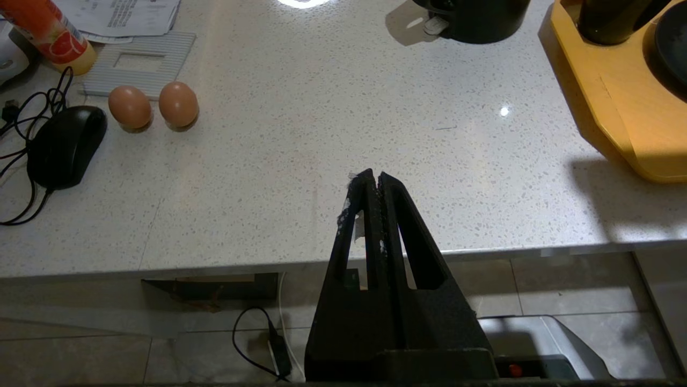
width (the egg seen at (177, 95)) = 0.045 m.
